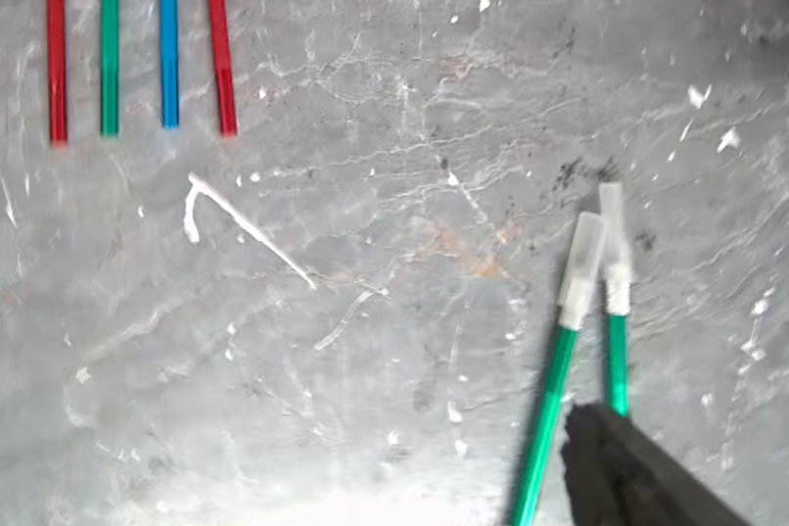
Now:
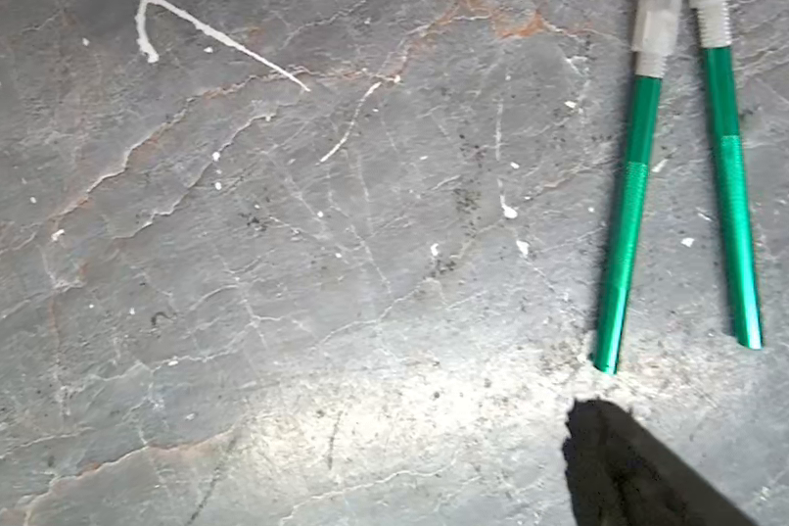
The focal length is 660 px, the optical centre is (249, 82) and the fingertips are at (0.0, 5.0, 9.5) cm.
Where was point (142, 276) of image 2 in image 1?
[150, 426]
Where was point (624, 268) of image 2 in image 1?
[534, 477]
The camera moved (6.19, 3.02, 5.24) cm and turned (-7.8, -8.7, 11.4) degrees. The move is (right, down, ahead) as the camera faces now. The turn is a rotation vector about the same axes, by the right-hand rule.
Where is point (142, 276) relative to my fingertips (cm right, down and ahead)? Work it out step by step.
Same point in image 1: (150, 426)
Lens distortion: small
Corrected for the turn = (150, 426) rotated by (7.8, 8.7, -11.4) degrees = (310, 320)
Disparity in x = 310 - 142 = 168 px
Pixels from centre = 310 - 249 = 61 px
Depth = (focal length · move right - pixels from centre · move ahead) / disparity = (660 · 6.19 - 61 · 5.24) / 168 = (4085.4 - 319.64) / 168 = 3765.76 / 168 = 22.4 cm
Right of the camera ≈ -3.6 cm
Down from the camera ≈ 6.2 cm
From the fingertips = (right, down, depth) - fingertips = (-3.6, 6.2, 22.4) - (0.0, 5.0, 9.5) = (-3.6, 1.2, 12.9) cm
Between the fingers? no
